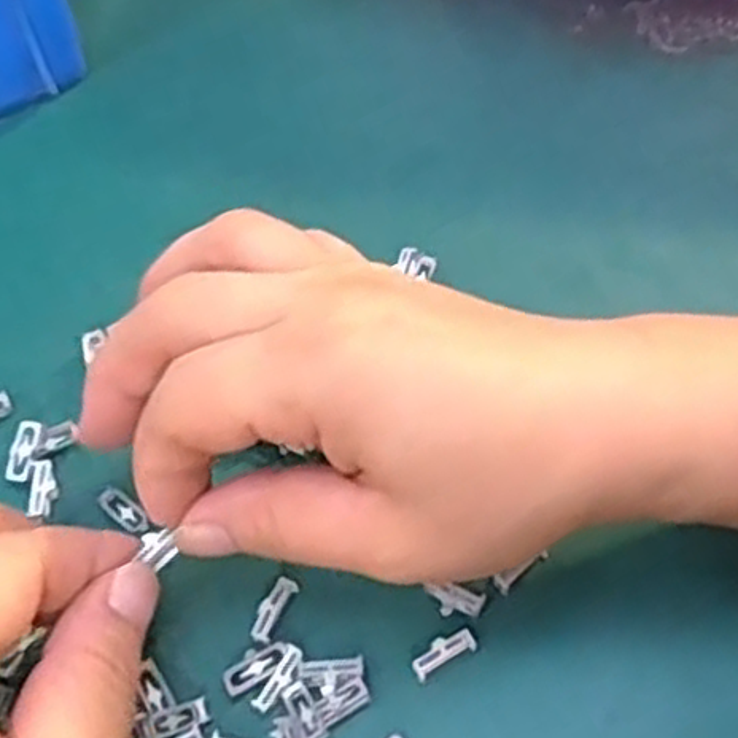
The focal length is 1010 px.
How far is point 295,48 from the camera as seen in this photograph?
0.384 meters

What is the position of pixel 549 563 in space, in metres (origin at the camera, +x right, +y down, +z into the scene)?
(0.050, 0.053, 0.281)

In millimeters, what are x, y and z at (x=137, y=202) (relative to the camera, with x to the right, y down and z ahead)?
(-79, -58, 354)

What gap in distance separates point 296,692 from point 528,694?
58 mm

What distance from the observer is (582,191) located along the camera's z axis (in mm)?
343

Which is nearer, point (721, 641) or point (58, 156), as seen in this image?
point (721, 641)

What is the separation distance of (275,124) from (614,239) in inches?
5.11

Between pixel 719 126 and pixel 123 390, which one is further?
pixel 719 126

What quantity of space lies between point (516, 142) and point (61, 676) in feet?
0.749

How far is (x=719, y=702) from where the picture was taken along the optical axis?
263mm

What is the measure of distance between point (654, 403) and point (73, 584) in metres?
0.132

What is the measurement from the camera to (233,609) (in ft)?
0.920

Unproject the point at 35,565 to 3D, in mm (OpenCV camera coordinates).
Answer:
(-68, 40, 226)

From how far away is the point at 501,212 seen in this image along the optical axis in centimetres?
34.2

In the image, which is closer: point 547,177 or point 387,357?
point 387,357

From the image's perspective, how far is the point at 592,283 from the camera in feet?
1.068

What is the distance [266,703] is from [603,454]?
4.29 inches

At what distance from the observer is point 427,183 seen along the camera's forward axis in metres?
0.351

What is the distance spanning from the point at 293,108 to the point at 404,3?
0.074 metres

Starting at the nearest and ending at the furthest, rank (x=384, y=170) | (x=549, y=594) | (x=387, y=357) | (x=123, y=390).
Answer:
(x=387, y=357) → (x=123, y=390) → (x=549, y=594) → (x=384, y=170)

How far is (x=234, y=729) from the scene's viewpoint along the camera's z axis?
10.32 inches

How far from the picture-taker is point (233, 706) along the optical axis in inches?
10.45

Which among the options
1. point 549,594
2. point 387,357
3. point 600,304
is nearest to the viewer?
point 387,357
